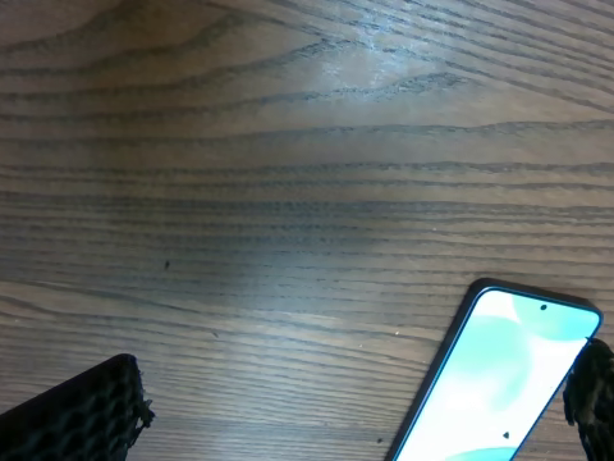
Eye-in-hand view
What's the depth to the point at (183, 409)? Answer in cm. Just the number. 22
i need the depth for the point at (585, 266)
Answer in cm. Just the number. 20
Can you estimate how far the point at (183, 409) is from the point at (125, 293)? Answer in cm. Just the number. 7
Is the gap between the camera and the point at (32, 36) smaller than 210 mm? Yes.
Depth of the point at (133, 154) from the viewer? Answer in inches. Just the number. 7
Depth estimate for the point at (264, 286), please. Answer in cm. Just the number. 19
